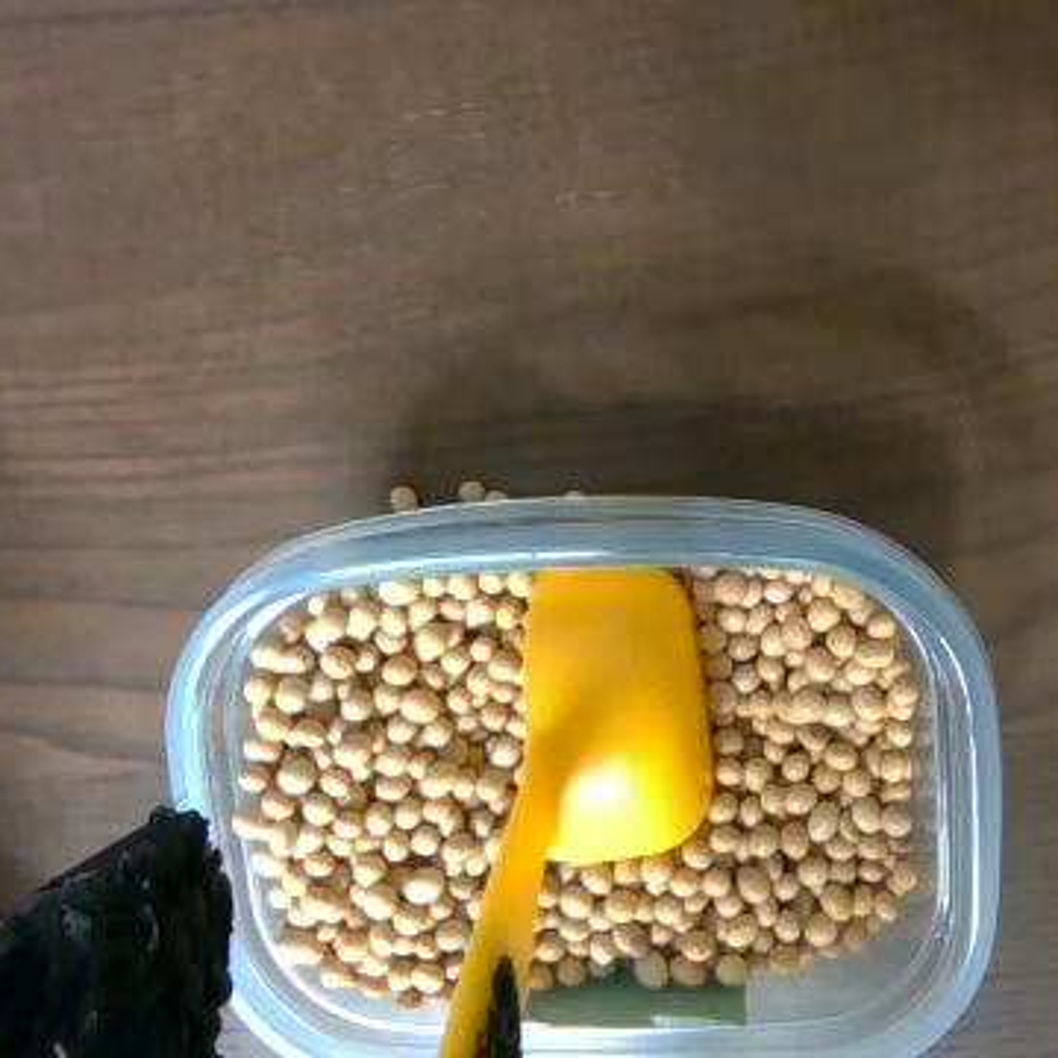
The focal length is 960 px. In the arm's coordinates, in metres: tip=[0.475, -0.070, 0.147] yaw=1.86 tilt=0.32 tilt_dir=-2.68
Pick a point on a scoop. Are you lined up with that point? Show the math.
Scoop: at (618, 745)
Spot straight below the gripper: (695, 636)
Error right in the picture ~ -0.013 m
Error up in the picture ~ -0.016 m
Picture right, in the arm's axes = (cos(yaw), sin(yaw)) = (cos(1.86), sin(1.86)) = (-0.285, 0.958)
Picture up, in the arm's axes = (-sin(yaw), cos(yaw)) = (-0.958, -0.285)
Move = error right * picture right + error up * picture up = -0.013 * (-0.285, 0.958) + (-0.016) * (-0.958, -0.285) = (0.019, -0.008) m
Target = tip + move = (0.475, -0.070) + (0.019, -0.008) = (0.494, -0.078) m
Length of the move = sqrt(0.019**2 + (-0.008)**2) = 0.021 m
Lined up (within 0.02 m)? 0.021 >= 0.02, so no
